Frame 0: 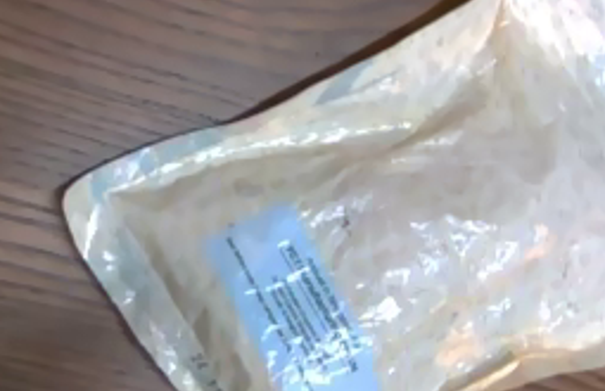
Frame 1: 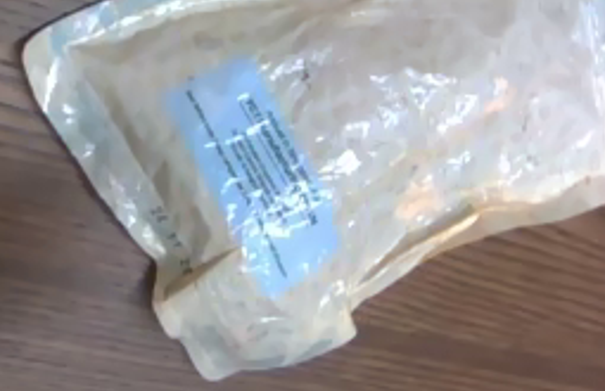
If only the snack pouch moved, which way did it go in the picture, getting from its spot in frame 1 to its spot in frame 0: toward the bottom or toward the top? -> Toward the bottom
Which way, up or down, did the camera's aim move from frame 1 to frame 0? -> Up
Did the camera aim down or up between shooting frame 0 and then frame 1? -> Down
